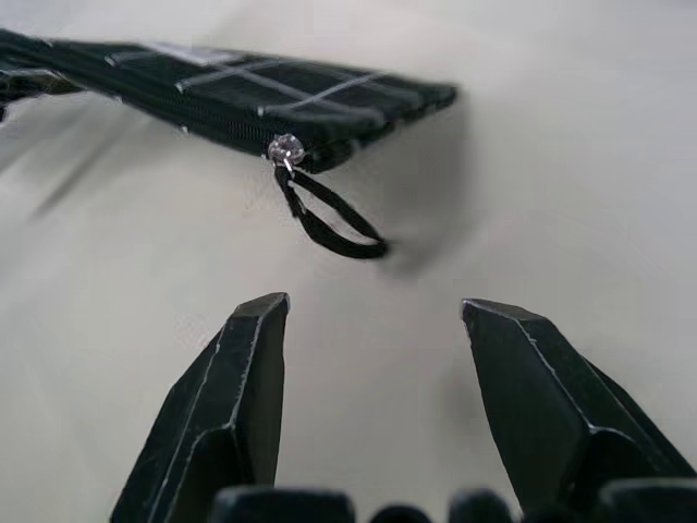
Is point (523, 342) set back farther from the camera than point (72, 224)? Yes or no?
No
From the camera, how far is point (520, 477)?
74 millimetres
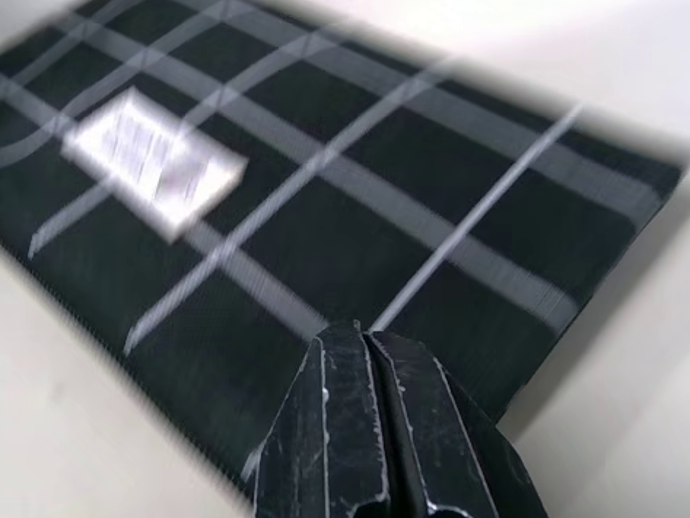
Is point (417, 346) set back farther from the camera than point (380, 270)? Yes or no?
No
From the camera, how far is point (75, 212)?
156 millimetres
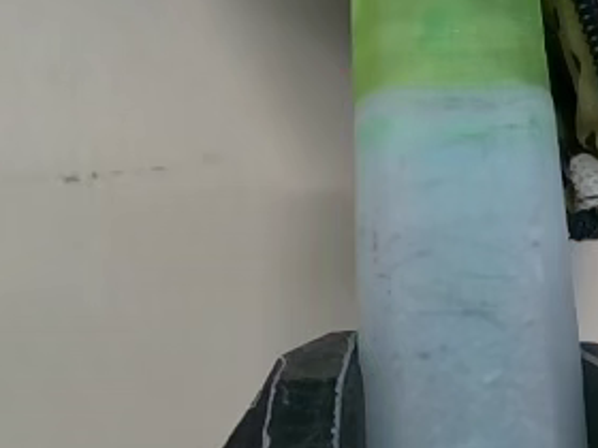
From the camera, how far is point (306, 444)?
70 millimetres
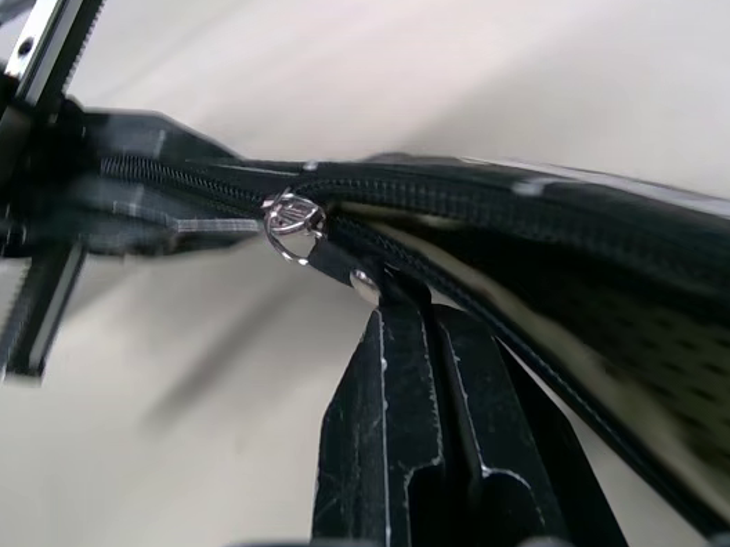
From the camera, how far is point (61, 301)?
146 millimetres
